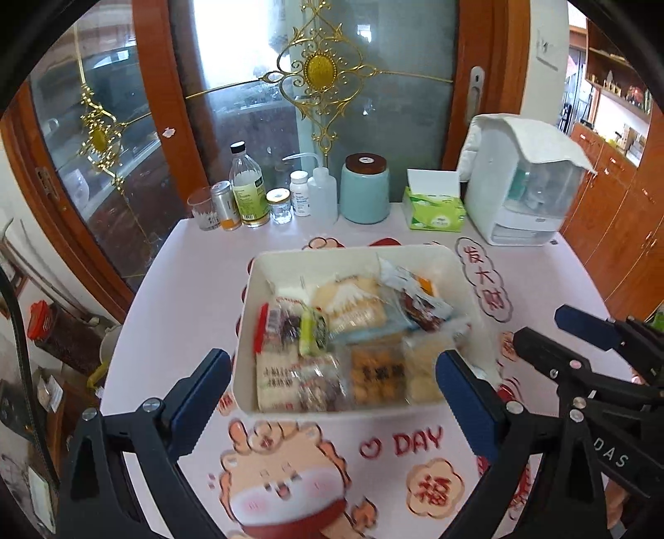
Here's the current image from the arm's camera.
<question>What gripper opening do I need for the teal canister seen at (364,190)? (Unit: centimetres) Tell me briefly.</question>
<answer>The teal canister seen at (364,190) measures 10.4 cm across.</answer>
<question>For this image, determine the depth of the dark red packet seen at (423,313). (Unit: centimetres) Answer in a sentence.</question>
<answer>The dark red packet seen at (423,313) lies at roughly 34.8 cm from the camera.</answer>
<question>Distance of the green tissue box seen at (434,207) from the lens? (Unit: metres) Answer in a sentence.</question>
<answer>Seen from the camera, the green tissue box seen at (434,207) lies at a depth of 0.493 m.</answer>
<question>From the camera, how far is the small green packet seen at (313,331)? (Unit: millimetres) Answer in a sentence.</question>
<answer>The distance between the lens and the small green packet seen at (313,331) is 315 mm.</answer>
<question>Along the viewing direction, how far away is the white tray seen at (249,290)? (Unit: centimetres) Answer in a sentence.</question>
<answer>The white tray seen at (249,290) is at a depth of 33.9 cm.</answer>
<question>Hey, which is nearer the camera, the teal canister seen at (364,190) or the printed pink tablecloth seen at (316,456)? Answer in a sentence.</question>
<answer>Of the teal canister seen at (364,190) and the printed pink tablecloth seen at (316,456), the one in front from the camera's view is the printed pink tablecloth.</answer>
